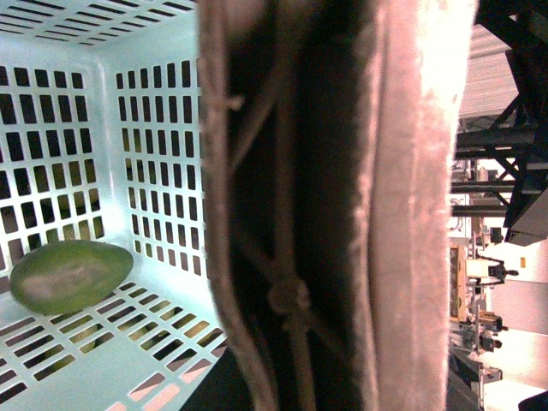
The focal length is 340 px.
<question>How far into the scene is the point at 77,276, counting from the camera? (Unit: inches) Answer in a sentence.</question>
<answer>Along the camera's viewing axis, the point at 77,276 is 10.8 in out.</answer>
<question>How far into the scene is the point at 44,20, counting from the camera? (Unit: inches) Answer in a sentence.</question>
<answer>Along the camera's viewing axis, the point at 44,20 is 8.6 in out.</answer>
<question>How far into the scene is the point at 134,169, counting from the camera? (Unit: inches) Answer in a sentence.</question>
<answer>Along the camera's viewing axis, the point at 134,169 is 12.5 in out.</answer>
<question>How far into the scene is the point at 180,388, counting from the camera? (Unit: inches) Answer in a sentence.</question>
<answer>Along the camera's viewing axis, the point at 180,388 is 9.0 in out.</answer>
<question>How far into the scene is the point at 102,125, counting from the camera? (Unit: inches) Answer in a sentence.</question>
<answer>Along the camera's viewing axis, the point at 102,125 is 12.3 in out.</answer>
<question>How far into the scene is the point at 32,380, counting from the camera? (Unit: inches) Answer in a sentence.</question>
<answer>Along the camera's viewing axis, the point at 32,380 is 9.0 in out.</answer>
